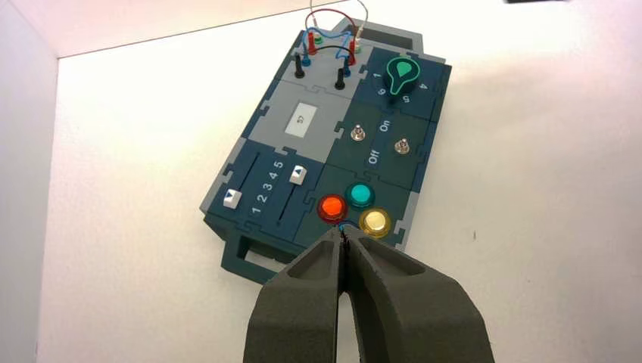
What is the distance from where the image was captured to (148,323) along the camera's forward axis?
38.3 centimetres

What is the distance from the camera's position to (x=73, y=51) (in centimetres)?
57.3

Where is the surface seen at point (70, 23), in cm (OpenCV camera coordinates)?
(-40.7, -26.4, 53.0)

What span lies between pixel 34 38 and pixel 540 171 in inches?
31.60

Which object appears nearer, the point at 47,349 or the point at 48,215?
the point at 47,349

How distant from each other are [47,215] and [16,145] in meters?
0.099

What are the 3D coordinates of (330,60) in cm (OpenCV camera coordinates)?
(1.4, -17.2, 45.3)

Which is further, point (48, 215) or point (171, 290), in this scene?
point (48, 215)

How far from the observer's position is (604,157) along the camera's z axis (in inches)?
18.57

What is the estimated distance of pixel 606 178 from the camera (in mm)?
456

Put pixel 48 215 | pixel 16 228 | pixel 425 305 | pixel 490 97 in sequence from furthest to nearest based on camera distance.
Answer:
pixel 490 97 → pixel 48 215 → pixel 16 228 → pixel 425 305

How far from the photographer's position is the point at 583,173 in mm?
462

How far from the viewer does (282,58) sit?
57.0 cm

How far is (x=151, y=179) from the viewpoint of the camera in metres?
0.470

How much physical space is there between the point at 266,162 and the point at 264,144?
1.05 inches

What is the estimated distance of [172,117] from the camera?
51.8 cm

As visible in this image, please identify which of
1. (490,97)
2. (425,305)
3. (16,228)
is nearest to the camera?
(425,305)

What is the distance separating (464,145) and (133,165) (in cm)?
49.1

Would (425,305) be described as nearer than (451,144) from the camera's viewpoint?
Yes

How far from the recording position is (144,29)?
57.4 cm

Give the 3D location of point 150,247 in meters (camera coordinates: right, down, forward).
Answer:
(-0.221, 0.083, 0.424)

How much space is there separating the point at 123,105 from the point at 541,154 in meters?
0.654

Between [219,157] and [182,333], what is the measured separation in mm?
238
